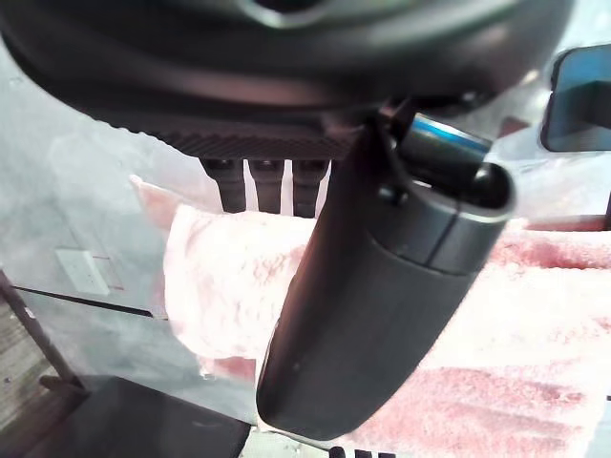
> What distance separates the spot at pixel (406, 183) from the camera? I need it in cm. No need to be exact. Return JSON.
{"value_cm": 5}
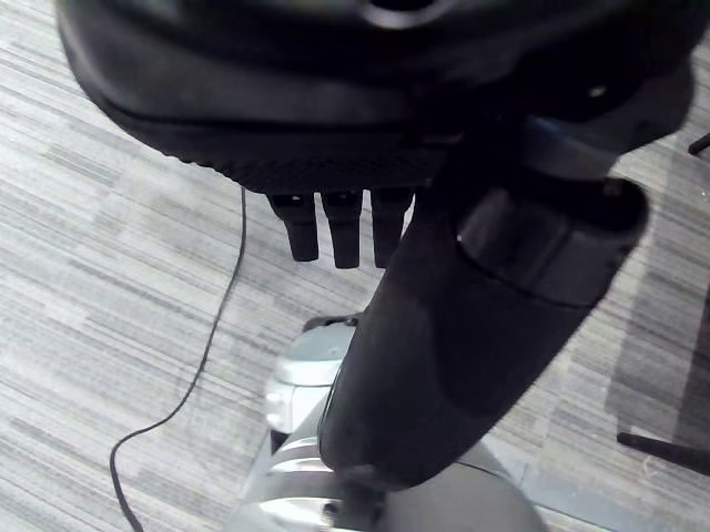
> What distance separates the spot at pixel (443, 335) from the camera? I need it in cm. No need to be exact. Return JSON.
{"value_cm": 6}
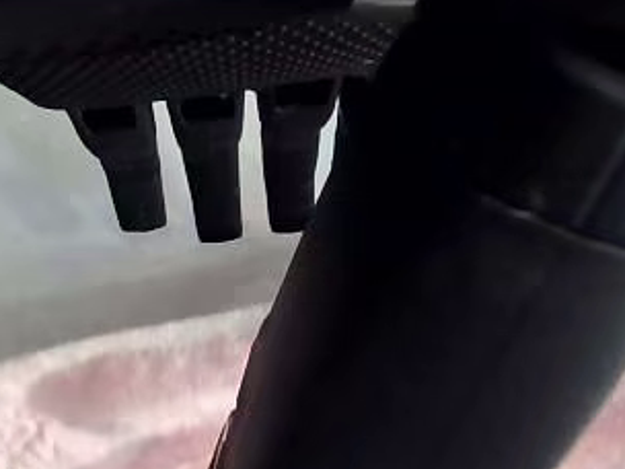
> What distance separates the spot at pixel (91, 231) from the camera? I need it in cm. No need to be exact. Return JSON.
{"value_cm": 24}
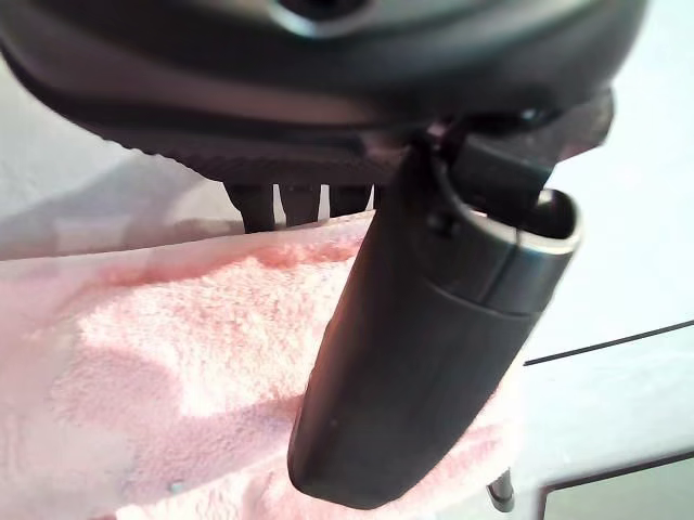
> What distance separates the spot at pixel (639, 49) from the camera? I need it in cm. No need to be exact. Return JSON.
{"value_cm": 16}
